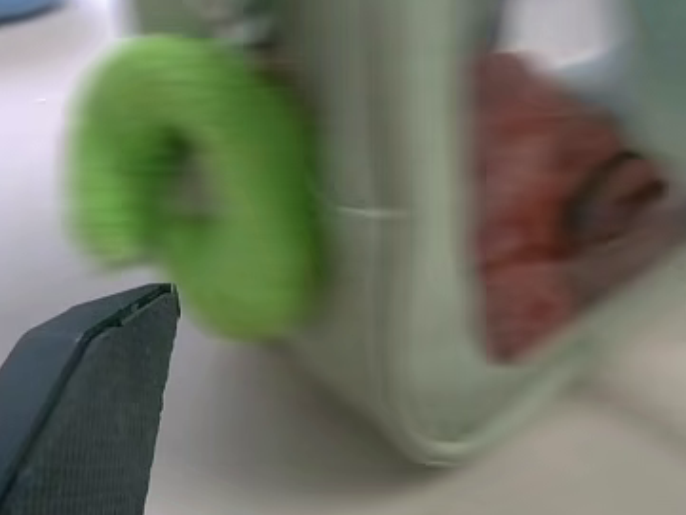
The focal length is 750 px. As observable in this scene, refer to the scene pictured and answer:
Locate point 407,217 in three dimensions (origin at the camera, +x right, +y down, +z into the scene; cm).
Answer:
(1.2, -0.8, 14.3)

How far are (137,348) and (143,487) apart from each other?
1.6cm

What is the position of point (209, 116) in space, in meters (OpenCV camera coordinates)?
(-0.026, -0.027, 0.146)

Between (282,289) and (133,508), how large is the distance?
0.259 feet

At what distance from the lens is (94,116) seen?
0.17 meters

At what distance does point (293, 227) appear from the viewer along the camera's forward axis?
15.4 centimetres

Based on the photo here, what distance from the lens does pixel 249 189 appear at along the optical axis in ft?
0.49

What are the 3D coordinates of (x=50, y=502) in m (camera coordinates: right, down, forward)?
(-0.025, 0.021, 0.065)

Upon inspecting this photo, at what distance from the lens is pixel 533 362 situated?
7.43 inches

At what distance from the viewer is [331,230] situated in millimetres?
154

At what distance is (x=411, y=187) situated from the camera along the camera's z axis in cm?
13.9

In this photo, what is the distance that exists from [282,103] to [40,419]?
9.5 cm

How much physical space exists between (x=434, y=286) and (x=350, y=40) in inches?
2.11

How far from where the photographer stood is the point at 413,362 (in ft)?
0.54

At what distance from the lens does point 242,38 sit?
146 mm

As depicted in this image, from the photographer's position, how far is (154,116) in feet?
0.51
